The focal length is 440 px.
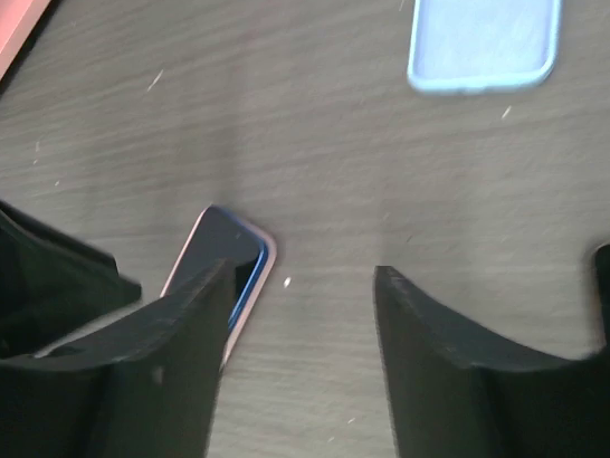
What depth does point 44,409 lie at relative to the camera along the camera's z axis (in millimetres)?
47

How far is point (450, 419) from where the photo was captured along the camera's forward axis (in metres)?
0.06

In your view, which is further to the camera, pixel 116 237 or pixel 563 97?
pixel 116 237

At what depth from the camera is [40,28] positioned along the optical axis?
0.52 m

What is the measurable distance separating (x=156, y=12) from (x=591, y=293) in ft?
1.39

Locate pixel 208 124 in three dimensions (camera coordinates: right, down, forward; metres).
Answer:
(-0.079, -0.086, 0.359)

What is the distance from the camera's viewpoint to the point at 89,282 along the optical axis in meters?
0.23

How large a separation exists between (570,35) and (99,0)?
18.03 inches

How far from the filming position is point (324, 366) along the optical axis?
10.86 inches

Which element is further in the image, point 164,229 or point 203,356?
point 164,229

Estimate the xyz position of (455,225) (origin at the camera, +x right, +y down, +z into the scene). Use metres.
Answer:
(0.086, -0.002, 0.250)

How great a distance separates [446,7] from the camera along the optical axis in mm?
271

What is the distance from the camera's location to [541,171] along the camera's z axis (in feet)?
0.76

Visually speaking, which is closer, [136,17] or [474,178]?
[474,178]

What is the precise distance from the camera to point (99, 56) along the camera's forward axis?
452mm

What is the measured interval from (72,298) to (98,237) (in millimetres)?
195

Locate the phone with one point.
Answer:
(226, 254)

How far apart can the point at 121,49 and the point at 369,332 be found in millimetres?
372
